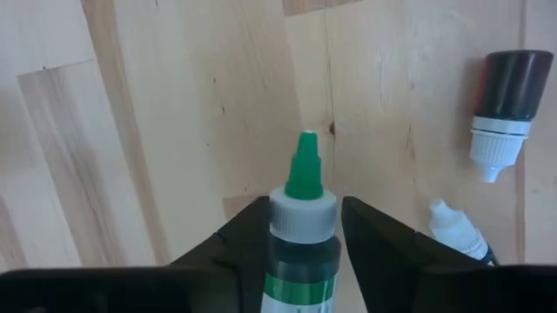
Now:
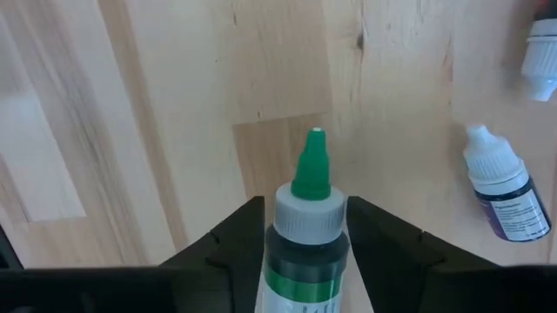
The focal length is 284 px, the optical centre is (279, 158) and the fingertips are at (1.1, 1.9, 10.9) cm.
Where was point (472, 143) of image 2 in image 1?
[435, 218]
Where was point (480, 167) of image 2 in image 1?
[446, 239]
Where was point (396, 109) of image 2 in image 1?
[368, 184]
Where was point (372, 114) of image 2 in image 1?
[346, 189]
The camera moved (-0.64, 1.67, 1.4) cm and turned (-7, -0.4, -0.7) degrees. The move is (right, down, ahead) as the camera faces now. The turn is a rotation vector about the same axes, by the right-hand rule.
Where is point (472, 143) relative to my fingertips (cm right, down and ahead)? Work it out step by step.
Same point in image 1: (435, 218)
Lens distortion: small
Without the rotation = (435, 218) rotated by (7, 0.4, 0.7) degrees = (434, 185)
Shift in y = 185 - 143 = 42 px
Pixels from centre = 185 - 158 = 27 px
Depth = (focal length · move down - pixels from centre · move ahead) / shift = (284 · 1.67 - 27 · 1.4) / 42 = (474.28 - 37.8) / 42 = 436.48 / 42 = 10.4 cm
Right of the camera = (x - centre x) · depth / focal length = (472 - 279) · 10.4 / 284 = 7.1 cm
Down from the camera = (y - centre y) · depth / focal length = (143 - 158) · 10.4 / 284 = -0.5 cm
Offset = (right, down, depth) - fingertips = (7.1, -0.5, 10.4) - (1.1, 1.9, 10.9) = (6.0, -2.4, -0.5) cm
Between the fingers? no
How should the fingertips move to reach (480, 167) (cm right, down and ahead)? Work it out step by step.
Same point in image 1: (446, 239)
Lens distortion: small
Without the rotation = (446, 239) rotated by (7, 0.4, 0.7) degrees = (443, 205)
Shift in y = 205 - 167 = 38 px
Pixels from centre = 205 - 158 = 47 px
Depth = (focal length · move down - pixels from centre · move ahead) / shift = (284 · 1.67 - 47 · 1.4) / 38 = (474.28 - 65.8) / 38 = 408.48 / 38 = 10.7 cm
Right of the camera = (x - centre x) · depth / focal length = (480 - 279) · 10.7 / 284 = 7.6 cm
Down from the camera = (y - centre y) · depth / focal length = (167 - 158) · 10.7 / 284 = 0.3 cm
Offset = (right, down, depth) - fingertips = (7.6, 0.3, 10.7) - (1.1, 1.9, 10.9) = (6.5, -1.6, -0.2) cm
Between the fingers? no
